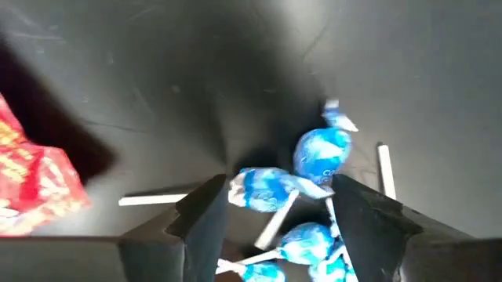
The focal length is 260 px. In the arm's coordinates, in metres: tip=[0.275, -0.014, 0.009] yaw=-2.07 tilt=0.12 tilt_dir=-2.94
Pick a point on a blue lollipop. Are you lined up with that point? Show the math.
Blue lollipop: pixel (267, 188)
Spot straight below the gripper: (279, 185)
Error right in the picture ≈ -0.006 m
Error up in the picture ≈ 0.003 m
Picture right, in the arm's axes = (cos(yaw), sin(yaw)) = (cos(-2.07), sin(-2.07)) = (-0.479, -0.878)
Picture up, in the arm's axes = (-sin(yaw), cos(yaw)) = (0.878, -0.479)
Move = error right × picture right + error up × picture up = -0.006 × (-0.479, -0.878) + 0.003 × (0.878, -0.479) = (0.006, 0.004) m
New position = tip + move = (0.275, -0.014) + (0.006, 0.004) = (0.281, -0.010) m
Length of the move = √(0.006² + 0.004²) = 0.007 m
Lined up (within 0.02 m)? 0.007 < 0.02, so yes
